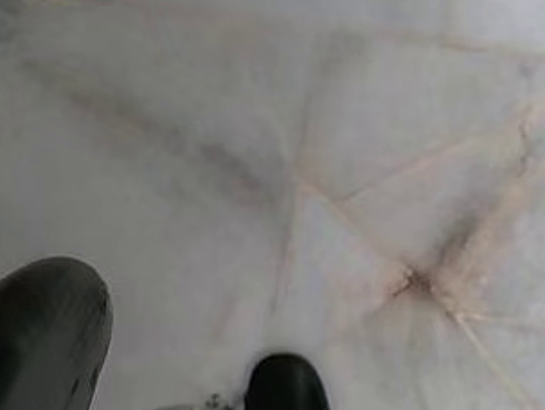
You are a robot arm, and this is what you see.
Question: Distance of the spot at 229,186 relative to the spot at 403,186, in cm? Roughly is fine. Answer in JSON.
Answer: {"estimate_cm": 16}

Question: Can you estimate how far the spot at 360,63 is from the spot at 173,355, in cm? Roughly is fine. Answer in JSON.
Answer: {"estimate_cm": 31}

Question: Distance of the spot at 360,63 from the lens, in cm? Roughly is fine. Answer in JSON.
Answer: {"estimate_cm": 66}

